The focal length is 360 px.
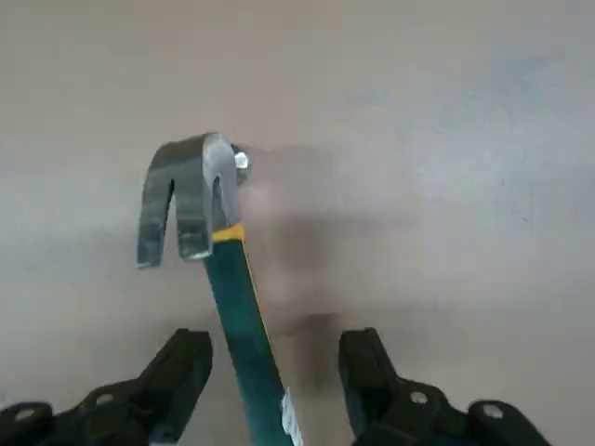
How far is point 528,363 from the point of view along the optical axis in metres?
0.194

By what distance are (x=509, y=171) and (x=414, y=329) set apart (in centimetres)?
10.0

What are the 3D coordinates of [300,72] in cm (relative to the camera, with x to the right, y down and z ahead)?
(0.0, -8.6, 19.8)

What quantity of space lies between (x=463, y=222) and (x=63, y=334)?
0.799 ft

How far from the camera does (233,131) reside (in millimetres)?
203

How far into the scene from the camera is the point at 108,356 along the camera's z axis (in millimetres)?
215

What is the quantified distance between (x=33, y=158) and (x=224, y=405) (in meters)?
0.186

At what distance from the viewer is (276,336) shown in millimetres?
206

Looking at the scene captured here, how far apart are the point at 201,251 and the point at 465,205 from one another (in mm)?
145

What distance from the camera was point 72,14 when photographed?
0.209m

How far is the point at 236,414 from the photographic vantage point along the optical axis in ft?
0.683

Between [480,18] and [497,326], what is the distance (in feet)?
0.545

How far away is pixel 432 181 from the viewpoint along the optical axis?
0.195m

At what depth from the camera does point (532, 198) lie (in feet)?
0.626

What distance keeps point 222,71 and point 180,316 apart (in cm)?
14.3

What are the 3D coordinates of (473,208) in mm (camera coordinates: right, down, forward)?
(94, -10, 193)

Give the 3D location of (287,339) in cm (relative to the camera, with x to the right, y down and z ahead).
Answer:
(-0.7, 6.4, 20.5)

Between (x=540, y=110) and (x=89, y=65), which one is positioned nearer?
(x=540, y=110)

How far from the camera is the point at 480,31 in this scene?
7.46 inches
